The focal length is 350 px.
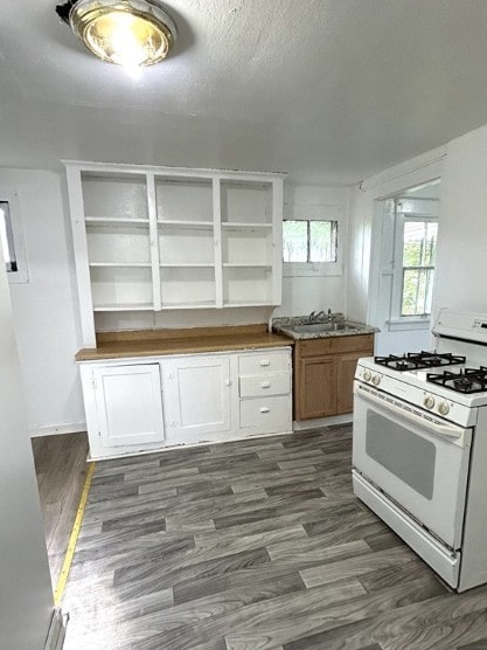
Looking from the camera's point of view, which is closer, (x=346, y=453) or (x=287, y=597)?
(x=287, y=597)

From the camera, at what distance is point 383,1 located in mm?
1215

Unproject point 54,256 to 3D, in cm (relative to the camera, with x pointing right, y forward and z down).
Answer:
(-170, 327, -60)

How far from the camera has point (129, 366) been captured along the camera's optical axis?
285cm

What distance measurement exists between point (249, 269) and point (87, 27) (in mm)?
2416

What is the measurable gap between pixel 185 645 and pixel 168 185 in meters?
3.28

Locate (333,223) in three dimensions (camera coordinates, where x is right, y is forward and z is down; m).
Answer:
(0.99, 3.87, -1.08)

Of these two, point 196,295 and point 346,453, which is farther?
point 196,295

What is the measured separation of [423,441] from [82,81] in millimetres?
2324

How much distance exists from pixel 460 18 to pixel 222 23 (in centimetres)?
85

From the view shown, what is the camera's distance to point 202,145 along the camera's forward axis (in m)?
2.59

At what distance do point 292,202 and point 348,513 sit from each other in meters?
2.91

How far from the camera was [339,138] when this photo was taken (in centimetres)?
246

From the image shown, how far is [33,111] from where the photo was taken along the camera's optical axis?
205 cm

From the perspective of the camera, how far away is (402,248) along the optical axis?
12.2ft

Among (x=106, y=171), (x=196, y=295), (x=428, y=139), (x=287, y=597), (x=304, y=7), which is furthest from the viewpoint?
(x=196, y=295)

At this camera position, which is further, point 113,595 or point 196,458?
point 196,458

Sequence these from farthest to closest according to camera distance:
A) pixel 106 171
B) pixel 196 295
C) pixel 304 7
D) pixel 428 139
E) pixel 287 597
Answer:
pixel 196 295
pixel 106 171
pixel 428 139
pixel 287 597
pixel 304 7

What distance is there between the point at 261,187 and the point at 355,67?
195cm

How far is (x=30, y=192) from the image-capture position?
3175 millimetres

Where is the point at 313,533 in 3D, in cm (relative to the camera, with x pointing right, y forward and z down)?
(40, 193, 120)

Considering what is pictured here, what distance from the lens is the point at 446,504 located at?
1.50 meters

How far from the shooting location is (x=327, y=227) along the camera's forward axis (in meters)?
3.87
